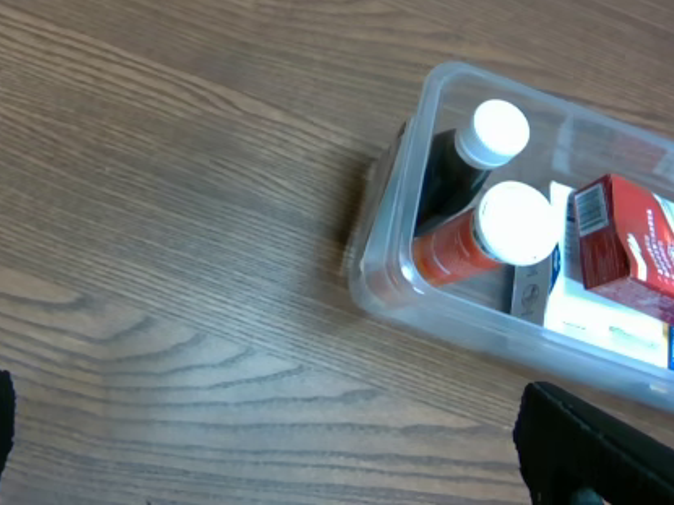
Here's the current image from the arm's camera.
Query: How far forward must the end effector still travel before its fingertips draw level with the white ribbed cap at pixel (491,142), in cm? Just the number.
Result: 16.8
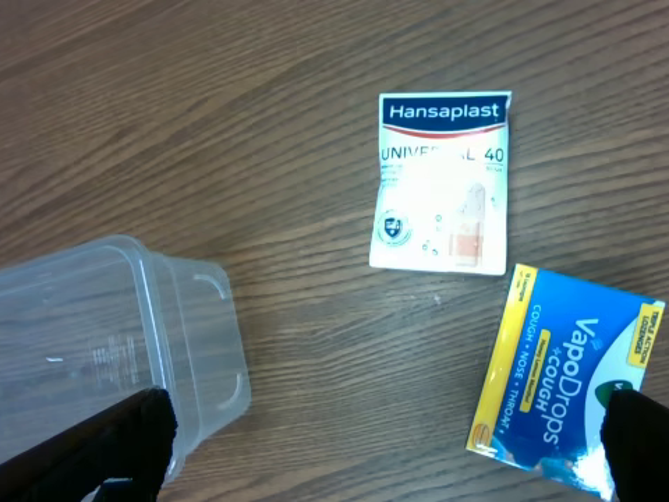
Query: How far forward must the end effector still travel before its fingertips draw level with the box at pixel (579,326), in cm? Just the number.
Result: 13.7
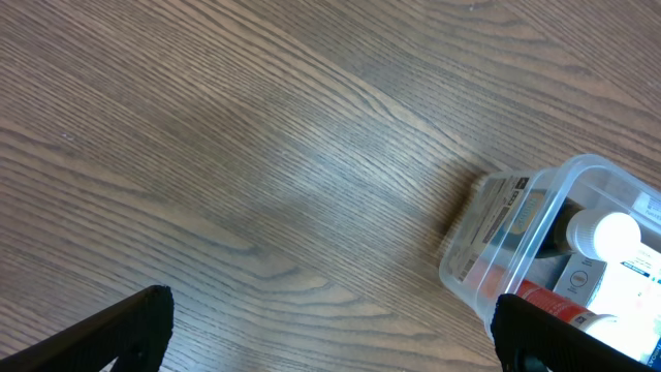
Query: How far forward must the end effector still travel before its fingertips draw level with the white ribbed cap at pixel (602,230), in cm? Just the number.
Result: 8.7
